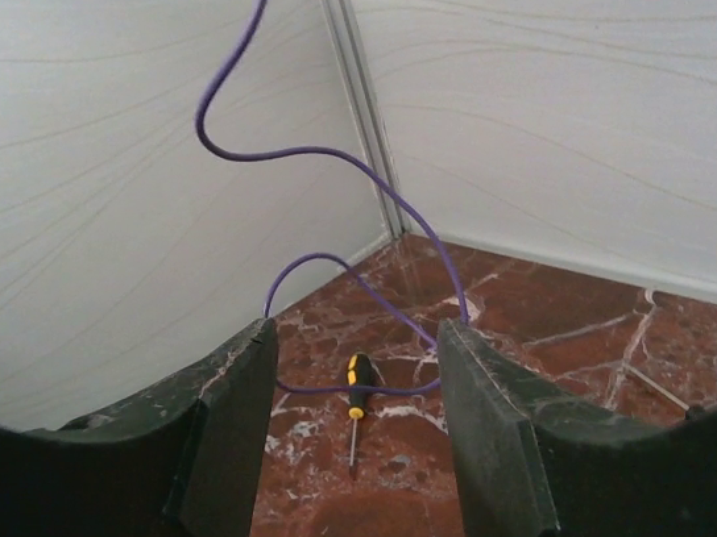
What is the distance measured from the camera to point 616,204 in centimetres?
58.1

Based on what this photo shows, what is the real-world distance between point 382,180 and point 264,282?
0.867 feet

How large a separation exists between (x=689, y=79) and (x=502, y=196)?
0.28 metres

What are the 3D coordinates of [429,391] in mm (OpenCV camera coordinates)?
(15, 27, 112)

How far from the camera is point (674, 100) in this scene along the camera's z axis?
48.0cm

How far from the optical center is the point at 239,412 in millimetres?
79

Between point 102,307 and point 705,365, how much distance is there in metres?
0.67

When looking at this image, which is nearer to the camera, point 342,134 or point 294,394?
point 294,394

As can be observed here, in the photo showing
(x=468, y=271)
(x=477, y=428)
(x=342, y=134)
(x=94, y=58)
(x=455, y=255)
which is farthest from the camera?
(x=342, y=134)

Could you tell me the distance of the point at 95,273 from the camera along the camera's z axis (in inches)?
25.57

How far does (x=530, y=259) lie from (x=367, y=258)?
259mm

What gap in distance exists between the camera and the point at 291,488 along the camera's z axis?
0.46 m

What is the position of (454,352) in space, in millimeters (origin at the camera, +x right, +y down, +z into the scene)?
(20, 18, 109)

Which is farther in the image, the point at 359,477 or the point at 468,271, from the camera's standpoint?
the point at 468,271

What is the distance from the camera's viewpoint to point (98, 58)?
601 mm

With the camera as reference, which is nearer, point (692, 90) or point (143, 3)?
point (692, 90)

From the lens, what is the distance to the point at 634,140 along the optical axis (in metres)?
0.53

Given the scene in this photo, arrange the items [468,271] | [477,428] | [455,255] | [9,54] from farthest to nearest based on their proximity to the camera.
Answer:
1. [455,255]
2. [468,271]
3. [9,54]
4. [477,428]

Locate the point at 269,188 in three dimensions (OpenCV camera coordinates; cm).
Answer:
(-13.2, -11.9, 76.9)

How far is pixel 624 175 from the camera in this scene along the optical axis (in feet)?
1.83

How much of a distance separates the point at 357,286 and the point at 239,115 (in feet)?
0.96

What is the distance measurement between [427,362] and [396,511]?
0.35 metres

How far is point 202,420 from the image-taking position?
0.256 feet
